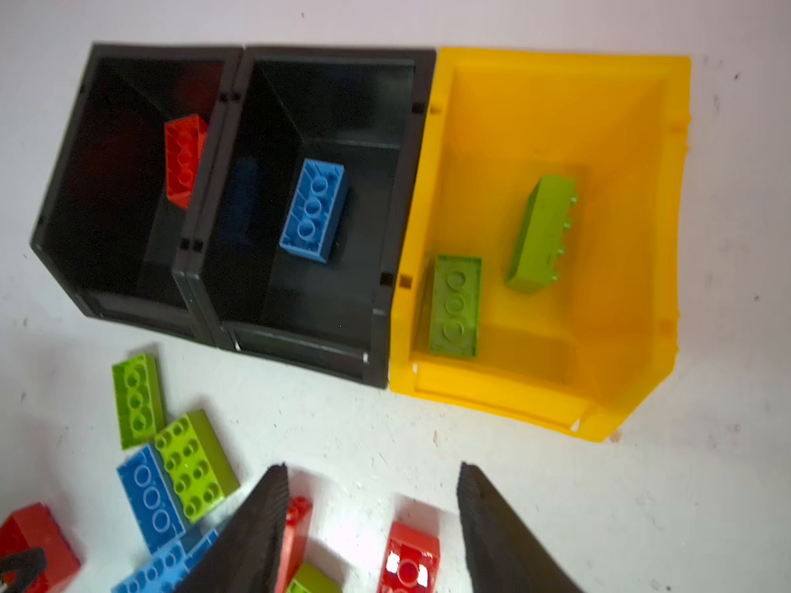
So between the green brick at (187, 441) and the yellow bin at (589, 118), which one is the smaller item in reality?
green brick
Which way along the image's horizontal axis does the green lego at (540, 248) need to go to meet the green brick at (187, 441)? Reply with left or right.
left
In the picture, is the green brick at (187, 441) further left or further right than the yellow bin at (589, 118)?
left
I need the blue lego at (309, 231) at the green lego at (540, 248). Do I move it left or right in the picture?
right
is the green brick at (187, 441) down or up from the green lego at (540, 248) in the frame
down
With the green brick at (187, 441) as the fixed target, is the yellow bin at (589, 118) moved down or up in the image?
down
